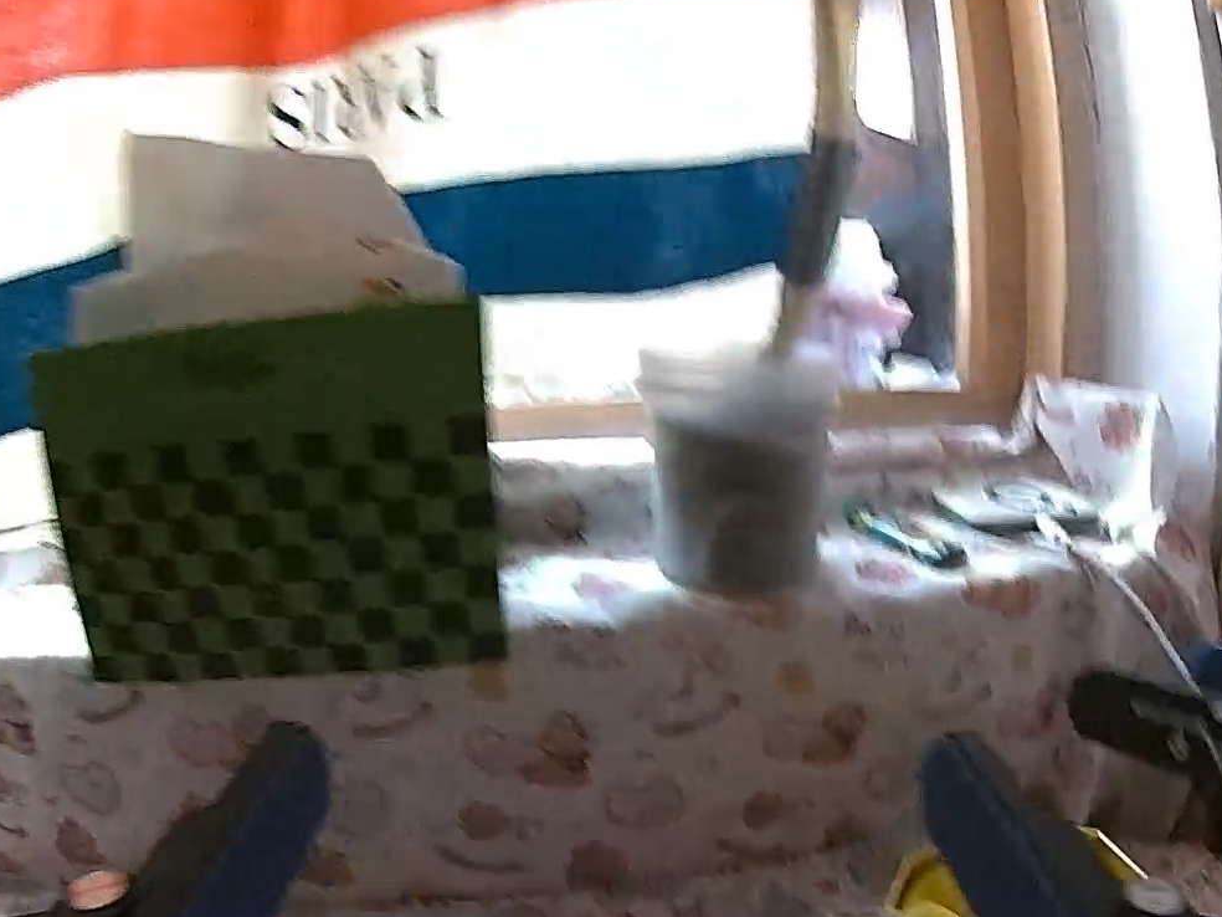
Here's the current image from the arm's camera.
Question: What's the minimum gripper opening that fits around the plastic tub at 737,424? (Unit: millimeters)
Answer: 74 mm

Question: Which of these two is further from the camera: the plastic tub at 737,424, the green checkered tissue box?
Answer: The plastic tub

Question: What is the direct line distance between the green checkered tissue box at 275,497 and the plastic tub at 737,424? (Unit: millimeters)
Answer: 180 mm

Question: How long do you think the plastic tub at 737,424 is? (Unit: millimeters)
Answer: 105 mm

